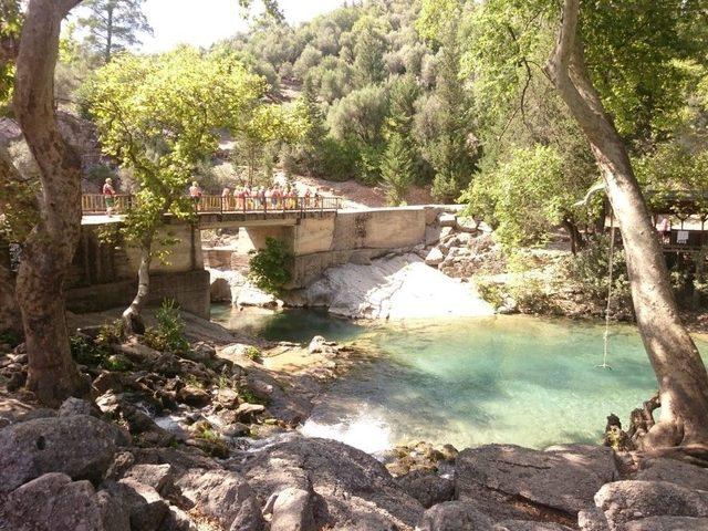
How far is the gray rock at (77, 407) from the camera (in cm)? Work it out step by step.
Endpoints: (57, 410), (94, 409)
True size ~ 36.3 cm
Size in the image = sqrt((94 - 57)**2 + (410 - 409)**2) = 37 px
Focal length ~ 530 px
Depth = focal length * true size / size in the image = 530 * 36.3 / 37 = 520.0 cm
